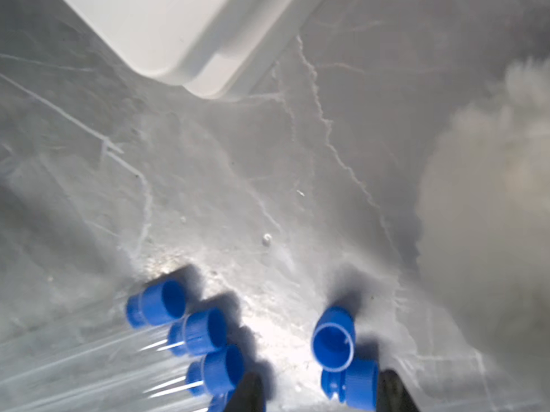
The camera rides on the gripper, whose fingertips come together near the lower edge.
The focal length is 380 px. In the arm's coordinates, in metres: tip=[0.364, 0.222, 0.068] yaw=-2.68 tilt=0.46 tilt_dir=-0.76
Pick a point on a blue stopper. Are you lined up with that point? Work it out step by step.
Blue stopper: at (333, 333)
Going straight down, the gripper lands at: (328, 328)
Error right in the image ≈ 0.001 m
Error up in the image ≈ -0.002 m
Image right, in the arm's axes = (cos(yaw), sin(yaw)) = (cos(-2.68), sin(-2.68)) = (-0.895, -0.445)
Image up, in the arm's axes = (-sin(yaw), cos(yaw)) = (0.445, -0.895)
Move = error right × image right + error up × image up = 0.001 × (-0.895, -0.445) + (-0.002) × (0.445, -0.895) = (-0.002, 0.001) m
Goal = tip + move = (0.364, 0.222) + (-0.002, 0.001) = (0.362, 0.223) m
Length of the move = √((-0.002)² + 0.001²) = 0.002 m
Lined up (within 0.02 m)? 0.002 < 0.02, so yes
